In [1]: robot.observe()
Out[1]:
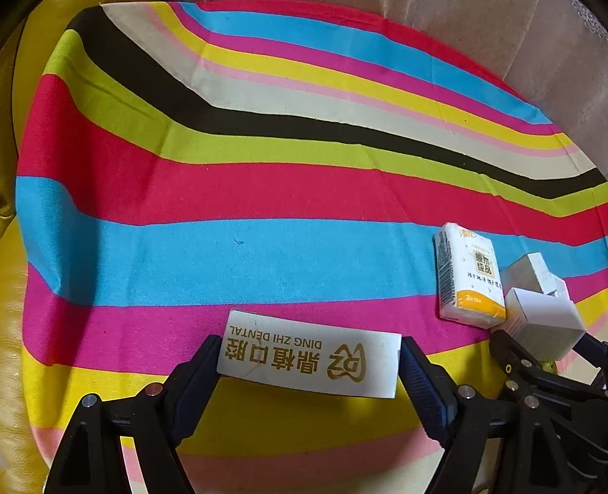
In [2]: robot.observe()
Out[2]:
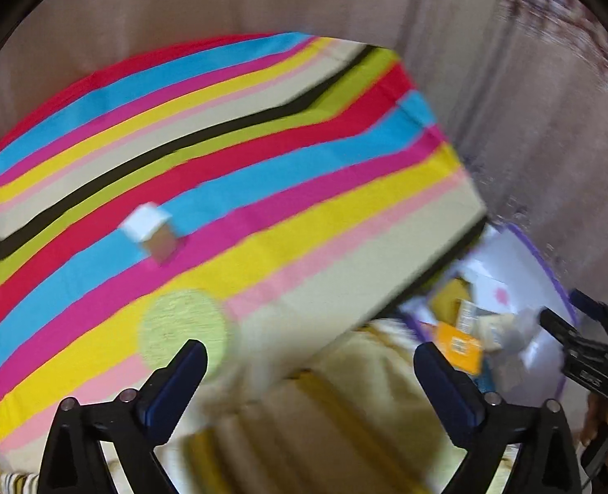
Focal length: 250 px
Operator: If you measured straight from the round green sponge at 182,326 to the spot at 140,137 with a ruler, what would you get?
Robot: 36.6 centimeters
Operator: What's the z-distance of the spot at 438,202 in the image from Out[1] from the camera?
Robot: 22.6 centimeters
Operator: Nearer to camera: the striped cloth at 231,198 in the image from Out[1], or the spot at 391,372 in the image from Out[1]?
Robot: the spot at 391,372 in the image from Out[1]
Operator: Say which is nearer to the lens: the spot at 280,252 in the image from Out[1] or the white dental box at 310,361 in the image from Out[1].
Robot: the white dental box at 310,361 in the image from Out[1]
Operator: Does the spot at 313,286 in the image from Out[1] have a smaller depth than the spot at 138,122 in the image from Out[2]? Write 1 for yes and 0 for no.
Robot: 1
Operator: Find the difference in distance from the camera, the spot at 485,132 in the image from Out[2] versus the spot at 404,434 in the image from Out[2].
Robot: 58.3 centimeters
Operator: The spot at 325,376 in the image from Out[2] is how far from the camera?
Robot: 14.8 centimeters
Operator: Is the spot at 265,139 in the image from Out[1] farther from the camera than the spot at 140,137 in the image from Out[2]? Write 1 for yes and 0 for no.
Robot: 0
